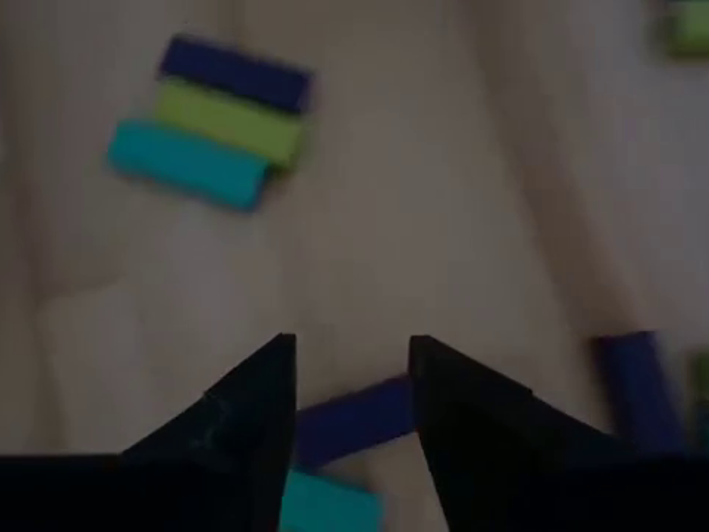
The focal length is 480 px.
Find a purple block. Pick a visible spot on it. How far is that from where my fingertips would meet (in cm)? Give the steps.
Where the fingertips would meet: at (356, 351), depth ≈ 10.9 cm
Purple block: at (353, 421), depth ≈ 20.8 cm
Ahead = object depth − fingertip depth = 20.8 − 10.9 = 9.9 cm
Right of the fingertips ≈ 0.8 cm
Down from the fingertips ≈ 4.7 cm
Distance = √(ahead² + right² + down²) = √(9.9² + 0.8² + 4.7²) = 11.0 cm
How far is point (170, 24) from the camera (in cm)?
25.5
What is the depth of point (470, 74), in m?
0.248
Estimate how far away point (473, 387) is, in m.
0.076
